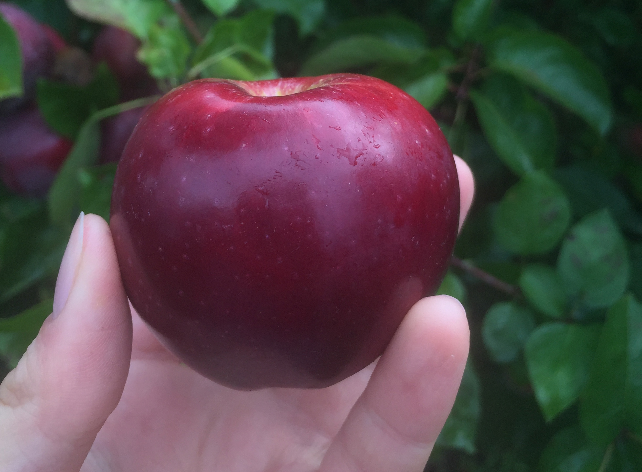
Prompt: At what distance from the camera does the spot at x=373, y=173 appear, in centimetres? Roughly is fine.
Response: 18 centimetres

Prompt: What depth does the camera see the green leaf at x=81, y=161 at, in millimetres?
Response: 251 millimetres

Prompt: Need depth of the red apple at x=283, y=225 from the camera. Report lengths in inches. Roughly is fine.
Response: 7 inches

